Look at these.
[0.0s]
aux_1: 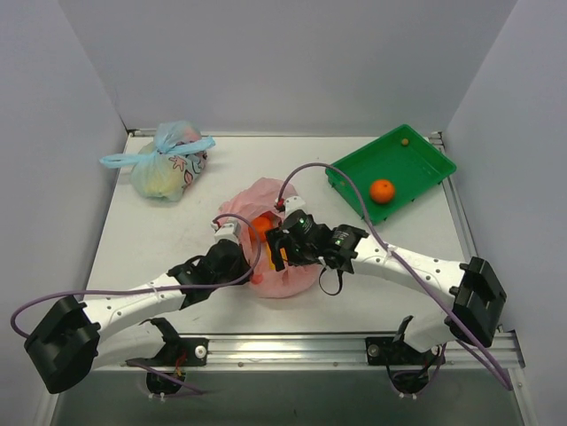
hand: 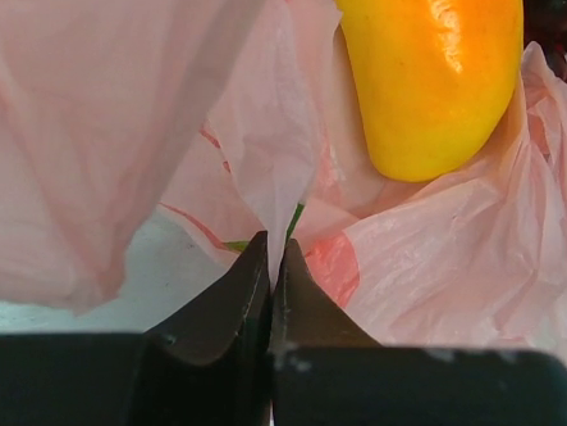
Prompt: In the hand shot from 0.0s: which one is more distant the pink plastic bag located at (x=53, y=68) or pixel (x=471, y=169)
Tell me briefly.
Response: Pixel (x=471, y=169) is further.

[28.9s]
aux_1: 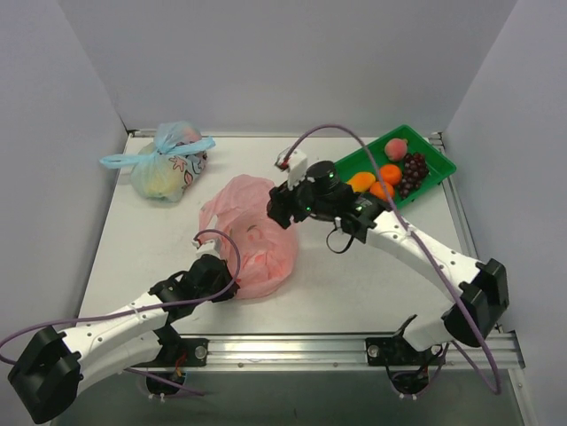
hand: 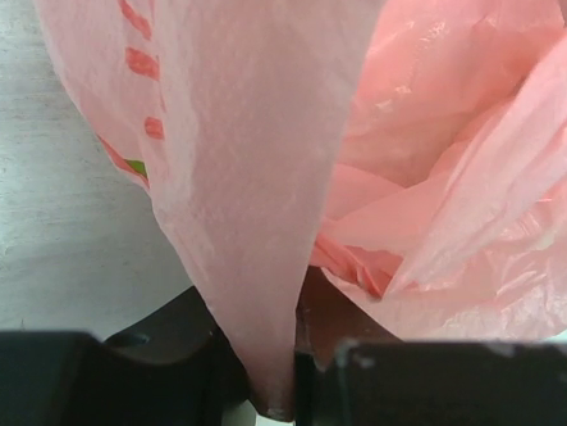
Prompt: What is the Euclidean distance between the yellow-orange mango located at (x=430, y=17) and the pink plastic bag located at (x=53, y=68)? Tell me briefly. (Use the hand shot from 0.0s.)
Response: roughly 12 centimeters

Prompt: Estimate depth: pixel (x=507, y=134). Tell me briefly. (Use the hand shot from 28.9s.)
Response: It's roughly 17 centimeters from the lens.

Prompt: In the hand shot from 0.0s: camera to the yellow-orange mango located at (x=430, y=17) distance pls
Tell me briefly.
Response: The depth is 15 centimeters.

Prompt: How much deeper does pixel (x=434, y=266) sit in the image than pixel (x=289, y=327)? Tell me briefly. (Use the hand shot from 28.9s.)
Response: Close to 9 centimeters.

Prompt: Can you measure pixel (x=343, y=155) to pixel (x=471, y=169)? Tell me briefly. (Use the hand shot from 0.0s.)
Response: It comes to 5 centimeters.

